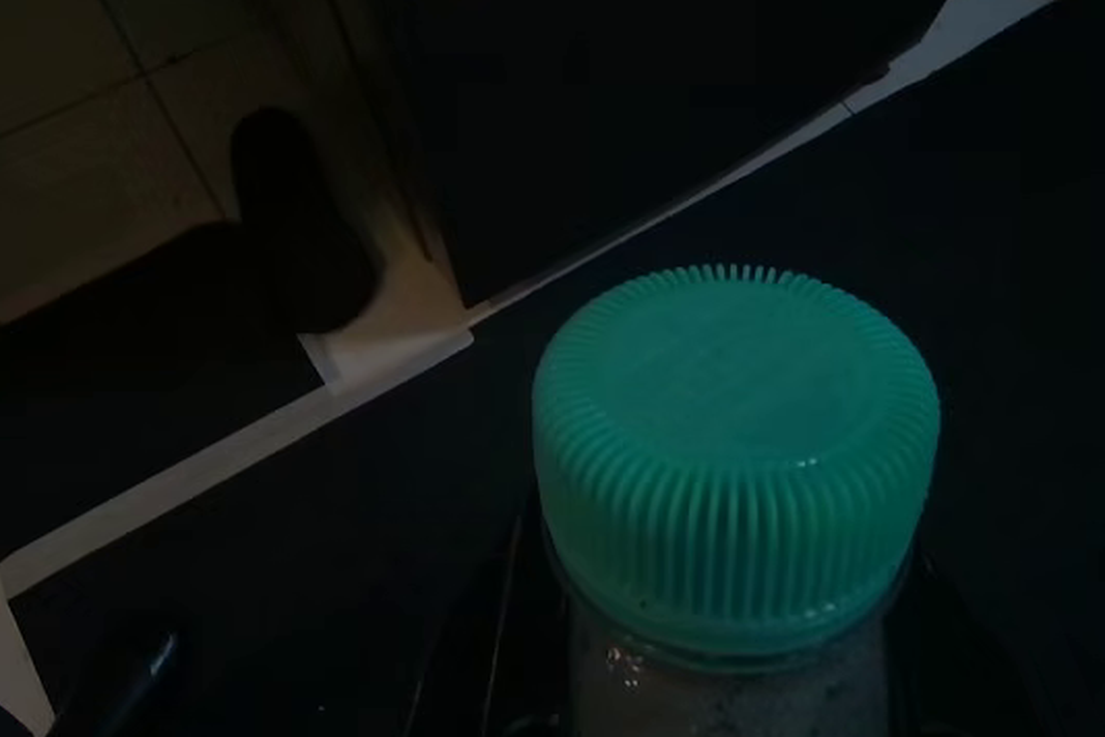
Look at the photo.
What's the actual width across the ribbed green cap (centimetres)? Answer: Approx. 3.2 cm.
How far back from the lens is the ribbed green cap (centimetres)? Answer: Approx. 6.1 cm.
